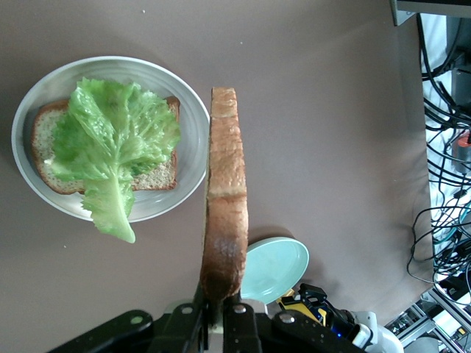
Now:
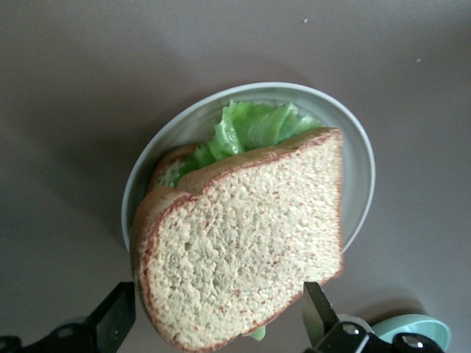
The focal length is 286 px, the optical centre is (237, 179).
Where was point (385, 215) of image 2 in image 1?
hidden
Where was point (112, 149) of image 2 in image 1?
[1, 100]
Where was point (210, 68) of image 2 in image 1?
[73, 43]
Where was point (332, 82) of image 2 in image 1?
[174, 56]
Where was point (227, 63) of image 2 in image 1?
[86, 40]
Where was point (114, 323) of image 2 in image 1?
on the gripper
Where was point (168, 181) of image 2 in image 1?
[46, 124]
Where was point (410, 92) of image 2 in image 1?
[239, 65]
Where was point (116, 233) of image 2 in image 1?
[15, 166]
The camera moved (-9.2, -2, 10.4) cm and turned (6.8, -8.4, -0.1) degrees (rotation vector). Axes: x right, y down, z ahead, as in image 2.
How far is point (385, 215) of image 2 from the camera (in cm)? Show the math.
Same point in image 1: hidden, so can't triangulate
Depth by eye ≈ 29.7 cm
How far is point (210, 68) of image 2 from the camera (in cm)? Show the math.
Same point in image 1: (73, 43)
Lens distortion: small
Corrected for the turn = (73, 43) rotated by (-6.8, 8.4, 0.1) degrees = (131, 90)
Shift in x = 131 - 210 = -79 px
Pixels from centre = 131 - 237 = -106 px
Depth = (focal length · move right - pixels from centre · move ahead) / shift = (286 · (-9.2) - (-106) · 10.4) / (-79) = (-2631.2 - (-1102.4)) / (-79) = -1528.8 / (-79) = 19.4 cm
